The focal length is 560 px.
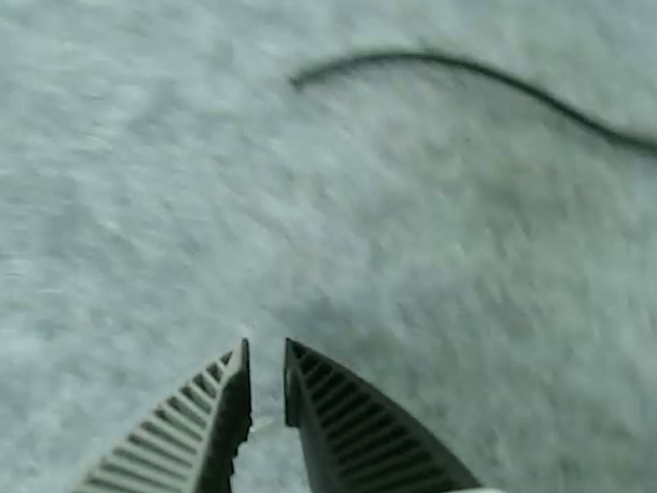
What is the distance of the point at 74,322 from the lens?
15.7 cm

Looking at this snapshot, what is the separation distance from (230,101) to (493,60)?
0.271ft

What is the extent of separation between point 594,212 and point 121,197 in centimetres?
14.1

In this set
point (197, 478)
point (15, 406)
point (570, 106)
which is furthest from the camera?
point (570, 106)

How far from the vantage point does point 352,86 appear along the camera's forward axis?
0.17 meters

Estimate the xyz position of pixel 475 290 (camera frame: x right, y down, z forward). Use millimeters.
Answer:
(43, 13, 167)

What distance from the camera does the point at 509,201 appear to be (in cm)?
17.2

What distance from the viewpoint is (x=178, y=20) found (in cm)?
17.3

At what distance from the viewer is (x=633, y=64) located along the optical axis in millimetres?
183

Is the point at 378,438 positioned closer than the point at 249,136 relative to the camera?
Yes

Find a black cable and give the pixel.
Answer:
(508,79)

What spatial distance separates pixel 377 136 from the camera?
6.76 inches

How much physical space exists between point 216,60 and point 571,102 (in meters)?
0.11

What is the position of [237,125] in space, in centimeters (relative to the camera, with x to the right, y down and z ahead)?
(-2.7, -3.6, 16.9)

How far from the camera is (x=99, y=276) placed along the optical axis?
16.0 cm

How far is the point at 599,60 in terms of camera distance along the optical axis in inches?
7.17

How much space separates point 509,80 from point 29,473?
179 millimetres

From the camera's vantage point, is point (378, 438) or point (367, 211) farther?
point (367, 211)
